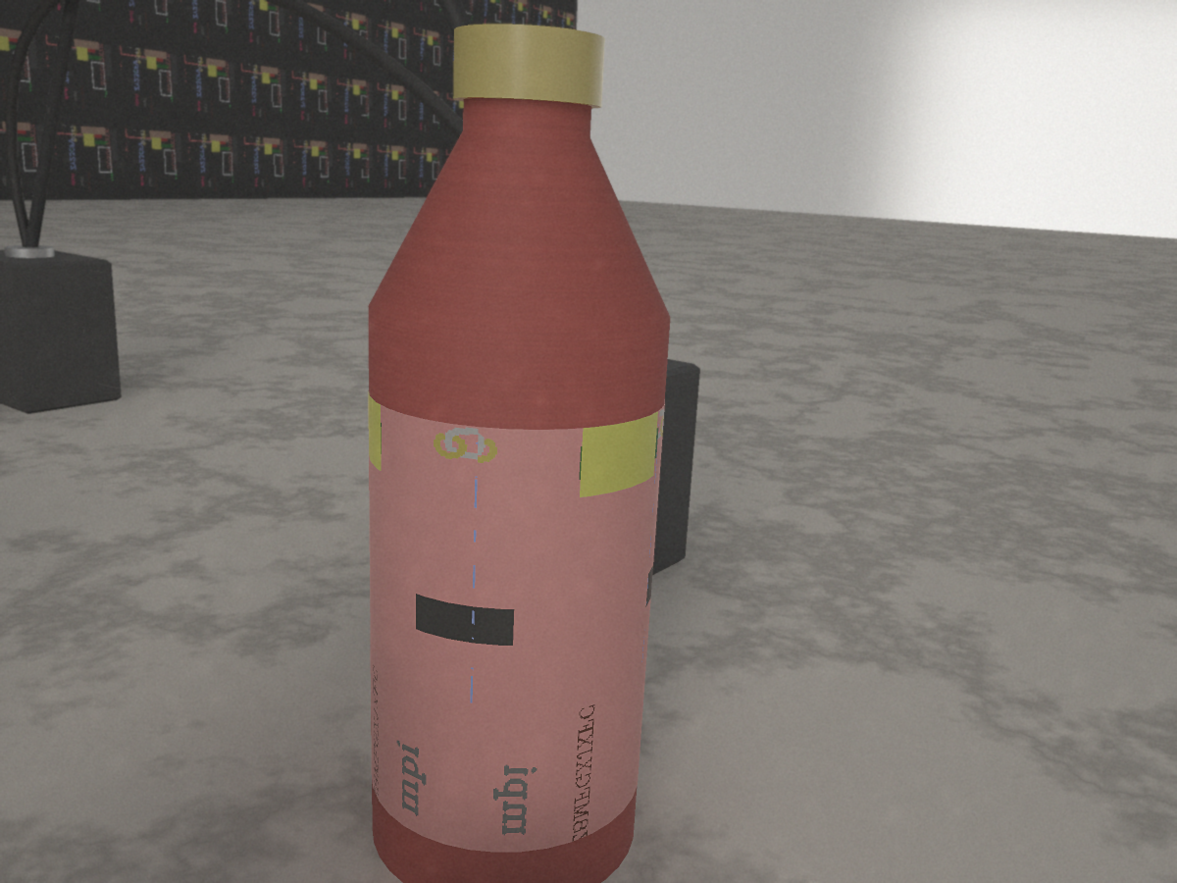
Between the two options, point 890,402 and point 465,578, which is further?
point 890,402

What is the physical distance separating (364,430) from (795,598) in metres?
0.301

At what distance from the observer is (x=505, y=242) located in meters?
0.189

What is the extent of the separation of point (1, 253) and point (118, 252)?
3.023 ft

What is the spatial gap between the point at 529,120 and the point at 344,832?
169 mm

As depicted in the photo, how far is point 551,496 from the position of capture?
195 mm

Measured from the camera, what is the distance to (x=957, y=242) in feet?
9.085

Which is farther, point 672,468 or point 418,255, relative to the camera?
point 672,468

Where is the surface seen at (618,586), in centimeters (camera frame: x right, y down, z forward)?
(0.6, 3.0, 20.9)

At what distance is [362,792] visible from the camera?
25.7 centimetres

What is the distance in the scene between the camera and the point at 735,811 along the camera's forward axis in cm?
25.7

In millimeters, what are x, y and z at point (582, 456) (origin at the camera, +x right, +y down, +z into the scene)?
(-1, 3, 195)

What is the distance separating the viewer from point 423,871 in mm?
220

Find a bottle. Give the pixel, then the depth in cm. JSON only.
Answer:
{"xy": [513, 488], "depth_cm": 19.3}

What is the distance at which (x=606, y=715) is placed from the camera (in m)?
0.216

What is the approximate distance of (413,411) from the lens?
7.68 inches

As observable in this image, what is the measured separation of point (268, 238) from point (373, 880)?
1724 mm
